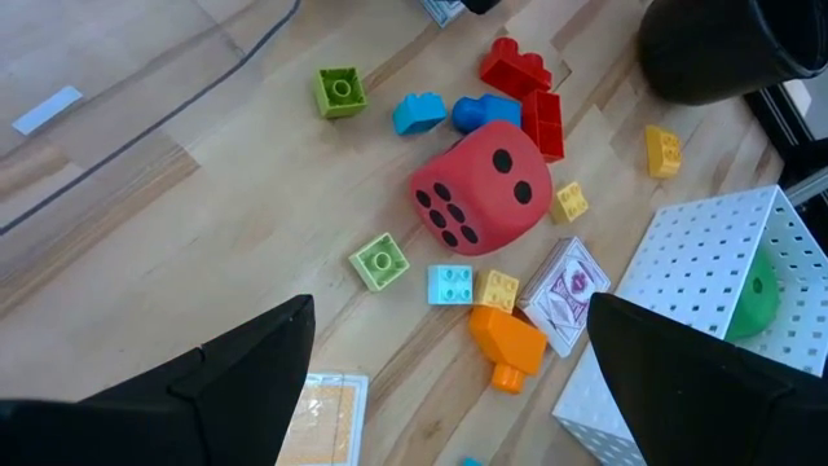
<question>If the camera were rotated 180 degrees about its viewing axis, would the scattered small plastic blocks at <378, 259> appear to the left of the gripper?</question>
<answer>No.</answer>
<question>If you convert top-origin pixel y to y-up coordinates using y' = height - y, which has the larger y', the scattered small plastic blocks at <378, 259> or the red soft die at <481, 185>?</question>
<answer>The red soft die.</answer>
